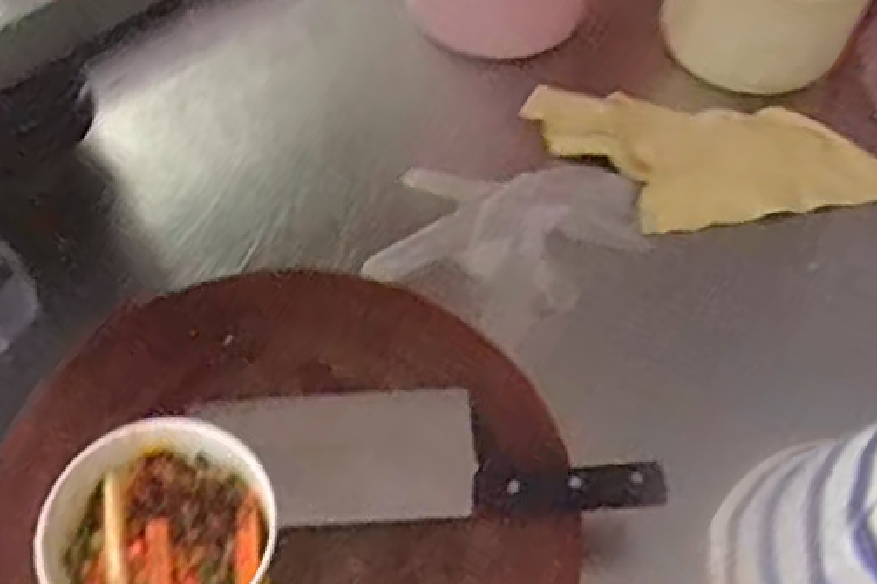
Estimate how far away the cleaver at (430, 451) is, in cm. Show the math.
Edges: (194, 413), (666, 498)
Actual size ≈ 32.4 cm
Size in the image = √((666 − 194)² + (498 − 413)²) = 480 px
Focal length ≈ 970 px
Depth = focal length × actual size ÷ size in the image = 970 × 32.4 ÷ 480 = 65.5 cm
